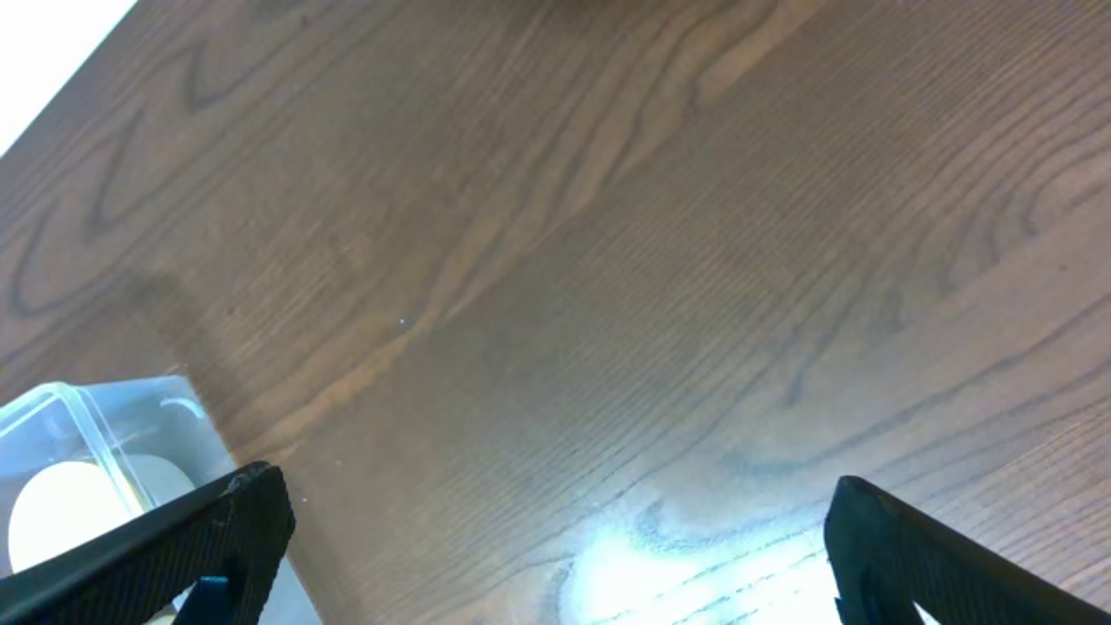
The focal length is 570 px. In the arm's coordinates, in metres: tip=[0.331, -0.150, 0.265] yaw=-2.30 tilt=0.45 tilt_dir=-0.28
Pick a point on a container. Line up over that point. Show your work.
Container: at (129, 427)
Where the gripper would land: (638, 353)
Offset right in the image ≈ -0.339 m
Offset up in the image ≈ -0.056 m
Image right, in the arm's axes = (cos(yaw), sin(yaw)) = (cos(-2.30), sin(-2.30)) = (-0.666, -0.746)
Image up, in the arm's axes = (-sin(yaw), cos(yaw)) = (0.746, -0.666)
Move = offset right × image right + offset up × image up = -0.339 × (-0.666, -0.746) + (-0.056) × (0.746, -0.666) = (0.184, 0.290) m
Goal = tip + move = (0.331, -0.150) + (0.184, 0.290) = (0.515, 0.140) m
Length of the move = √(0.184² + 0.290²) = 0.343 m
Lined up before the move (within 0.02 m)? 0.343 ≥ 0.02, so no
